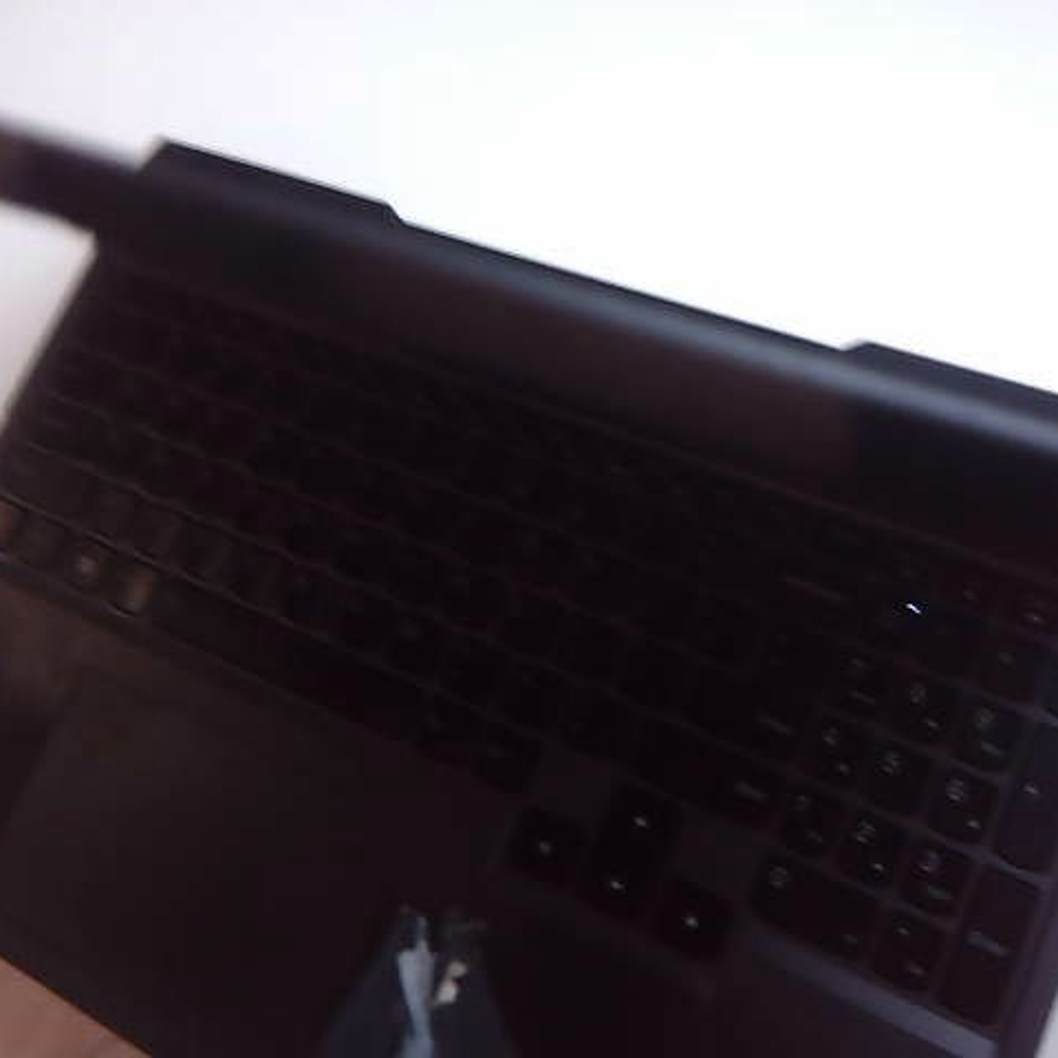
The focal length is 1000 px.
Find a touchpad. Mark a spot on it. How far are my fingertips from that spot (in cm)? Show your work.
Where the fingertips would meet: at (423, 916), depth ≈ 9.6 cm
Touchpad: at (212, 876), depth ≈ 29.0 cm
Ahead = object depth − fingertip depth = 29.0 − 9.6 = 19.4 cm
Right of the fingertips ≈ -7.9 cm
Down from the fingertips ≈ 6.4 cm
Total distance = √(ahead² + right² + down²) = √(19.4² + (-7.9)² + 6.4²) = 21.9 cm
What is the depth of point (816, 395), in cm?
28.3
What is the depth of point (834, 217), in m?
0.32
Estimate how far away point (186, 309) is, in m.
0.34
